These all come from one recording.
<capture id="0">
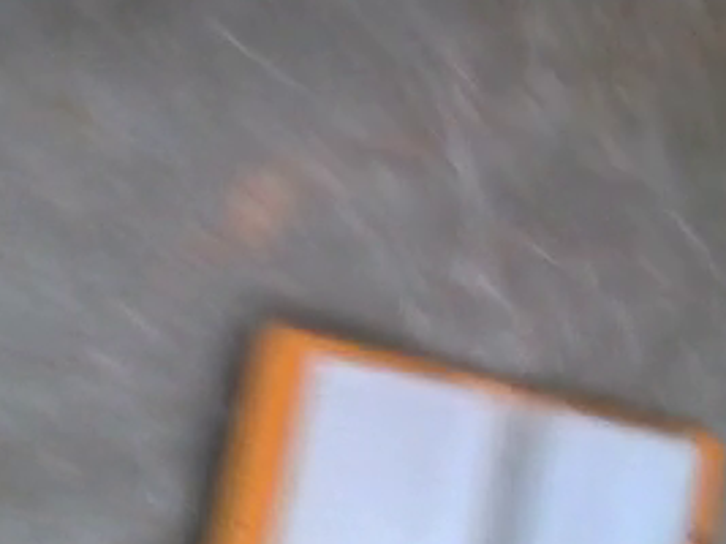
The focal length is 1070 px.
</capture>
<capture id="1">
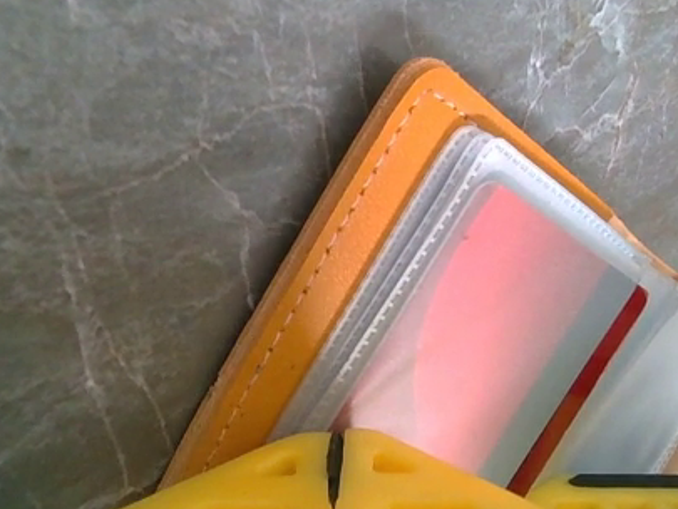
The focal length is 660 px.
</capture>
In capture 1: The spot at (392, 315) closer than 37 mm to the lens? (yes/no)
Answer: no
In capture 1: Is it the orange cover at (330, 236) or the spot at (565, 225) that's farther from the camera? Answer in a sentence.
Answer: The spot at (565, 225), it's more distant.
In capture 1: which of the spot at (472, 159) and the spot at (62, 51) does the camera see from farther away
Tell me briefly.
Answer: The spot at (472, 159), I'd say.
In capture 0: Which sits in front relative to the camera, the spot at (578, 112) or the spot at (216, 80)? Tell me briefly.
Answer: The spot at (216, 80), it seems.
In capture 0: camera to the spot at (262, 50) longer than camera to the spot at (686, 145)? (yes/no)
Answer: no
